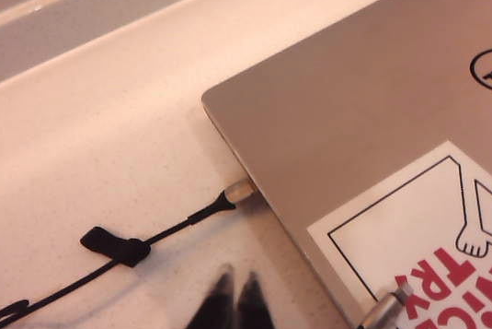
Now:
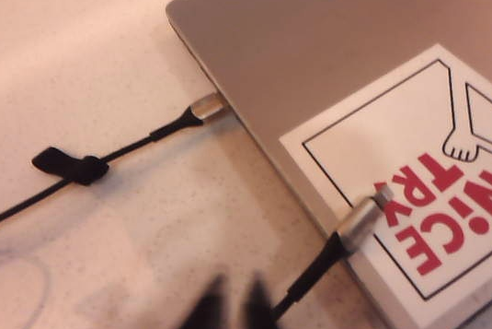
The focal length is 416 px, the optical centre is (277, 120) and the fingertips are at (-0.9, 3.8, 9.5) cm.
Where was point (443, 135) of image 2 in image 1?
[456, 230]
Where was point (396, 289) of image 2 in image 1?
out of view
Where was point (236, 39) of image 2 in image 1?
[266, 129]
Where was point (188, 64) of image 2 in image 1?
[219, 146]
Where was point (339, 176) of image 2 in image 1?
[363, 268]
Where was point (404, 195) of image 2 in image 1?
[422, 289]
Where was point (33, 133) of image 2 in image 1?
[79, 211]
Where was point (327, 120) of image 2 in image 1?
[350, 212]
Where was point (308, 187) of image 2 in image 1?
[334, 277]
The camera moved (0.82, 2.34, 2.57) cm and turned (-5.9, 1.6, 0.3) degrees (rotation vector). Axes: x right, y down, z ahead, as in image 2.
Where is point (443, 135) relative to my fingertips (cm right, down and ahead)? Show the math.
Match in image 1: (456, 230)
Lens distortion: small
Corrected for the turn = (456, 230) rotated by (5.9, -1.6, -0.3) degrees = (439, 183)
Shift in y = 183 - 135 = 48 px
Pixels from centre = 183 - 120 = 63 px
Depth = (focal length · move down - pixels from centre · move ahead) / shift = (416 · 2.34 - 63 · 2.57) / 48 = (973.44 - 161.91) / 48 = 811.53 / 48 = 16.9 cm
Right of the camera = (x - centre x) · depth / focal length = (443 - 277) · 16.9 / 416 = 6.7 cm
Down from the camera = (y - centre y) · depth / focal length = (135 - 120) · 16.9 / 416 = 0.6 cm
From the fingertips = (right, down, depth) - fingertips = (6.7, 0.6, 16.9) - (-0.9, 3.8, 9.5) = (7.6, -3.2, 7.4) cm
Between the fingers? no
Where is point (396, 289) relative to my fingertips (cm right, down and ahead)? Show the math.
Match in image 1: out of view, so can't triangulate
Estimated depth ≈ 13.9 cm
Right of the camera = (x - centre x) · depth / focal length = (396 - 277) · 13.9 / 416 = 4.0 cm
Down from the camera = (y - centre y) · depth / focal length = (289 - 120) · 13.9 / 416 = 5.6 cm
From the fingertips = (right, down, depth) - fingertips = (4.0, 5.6, 13.9) - (-0.9, 3.8, 9.5) = (4.9, 1.8, 4.4) cm
Between the fingers? no
